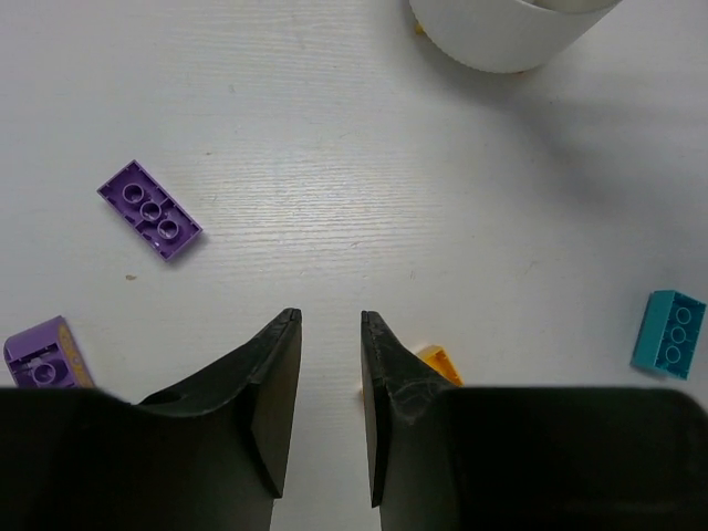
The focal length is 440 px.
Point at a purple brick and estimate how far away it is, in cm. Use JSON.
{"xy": [144, 204], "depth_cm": 27.8}
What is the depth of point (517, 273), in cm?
34.0
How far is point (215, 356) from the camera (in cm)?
30.0
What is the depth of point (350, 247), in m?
0.32
